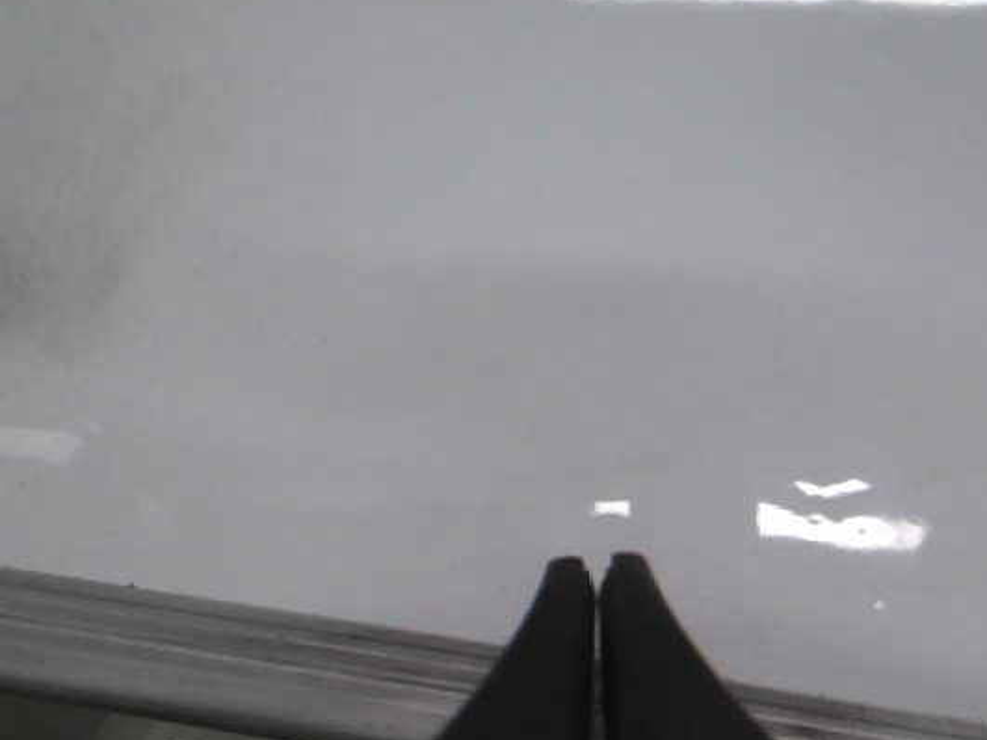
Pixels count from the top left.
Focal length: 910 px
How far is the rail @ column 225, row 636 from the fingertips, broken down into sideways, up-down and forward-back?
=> 6.4 centimeters to the left, 2.5 centimeters down, 3.2 centimeters forward
